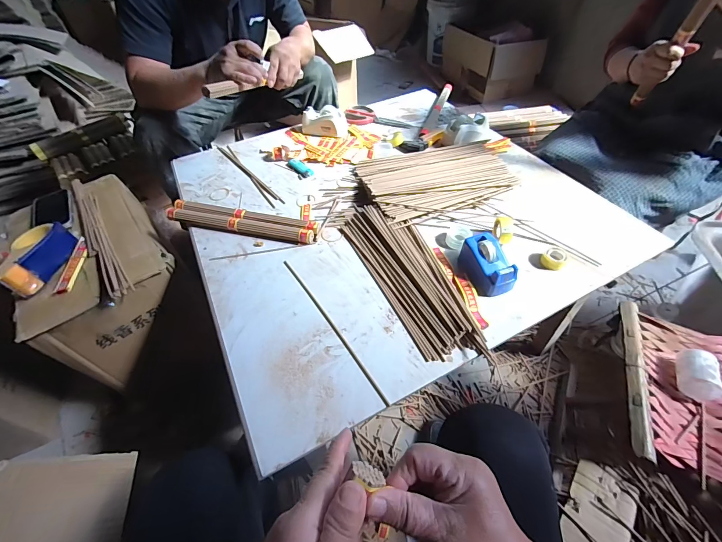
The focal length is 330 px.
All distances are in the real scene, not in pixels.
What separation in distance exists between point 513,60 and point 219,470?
205.8 cm

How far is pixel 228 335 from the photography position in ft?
1.698

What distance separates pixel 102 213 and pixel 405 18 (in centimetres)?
241.1

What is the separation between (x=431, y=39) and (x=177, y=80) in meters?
1.876

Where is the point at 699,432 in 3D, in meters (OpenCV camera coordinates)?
(0.542, 0.259, 0.533)

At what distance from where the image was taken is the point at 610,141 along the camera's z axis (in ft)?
2.732

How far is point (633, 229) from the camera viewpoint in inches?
24.88

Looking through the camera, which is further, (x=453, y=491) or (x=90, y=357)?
(x=90, y=357)

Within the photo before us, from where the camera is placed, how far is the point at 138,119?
2.788 feet

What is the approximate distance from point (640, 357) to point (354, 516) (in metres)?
0.630

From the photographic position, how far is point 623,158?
79.9 centimetres

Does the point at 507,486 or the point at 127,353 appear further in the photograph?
the point at 127,353

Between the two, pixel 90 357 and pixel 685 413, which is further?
pixel 90 357

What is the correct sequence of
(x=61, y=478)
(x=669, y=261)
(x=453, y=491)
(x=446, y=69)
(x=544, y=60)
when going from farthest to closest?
(x=446, y=69) > (x=544, y=60) > (x=669, y=261) > (x=61, y=478) > (x=453, y=491)

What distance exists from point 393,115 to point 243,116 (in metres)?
0.554

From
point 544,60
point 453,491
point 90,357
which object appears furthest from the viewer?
point 544,60

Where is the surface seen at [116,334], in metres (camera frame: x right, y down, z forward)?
(-0.505, 0.132, 0.686)

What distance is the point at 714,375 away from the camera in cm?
52.9

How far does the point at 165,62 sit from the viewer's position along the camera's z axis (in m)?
0.865

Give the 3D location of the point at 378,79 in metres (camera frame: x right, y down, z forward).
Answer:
(0.116, -1.257, 2.181)

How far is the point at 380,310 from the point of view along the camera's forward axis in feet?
1.772

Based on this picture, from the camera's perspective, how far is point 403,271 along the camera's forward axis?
0.577 meters

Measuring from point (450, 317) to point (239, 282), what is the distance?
1.197 ft
